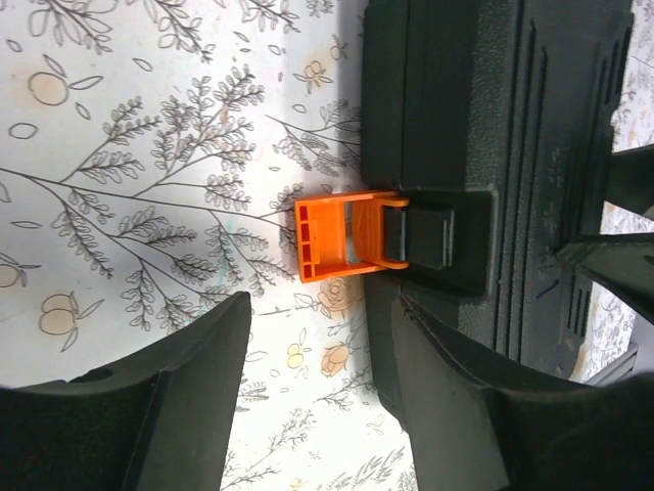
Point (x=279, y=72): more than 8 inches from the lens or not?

Nope.

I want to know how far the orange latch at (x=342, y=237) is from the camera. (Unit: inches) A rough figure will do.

Looks like 7 inches.

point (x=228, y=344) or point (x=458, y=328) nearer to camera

Point (x=228, y=344).

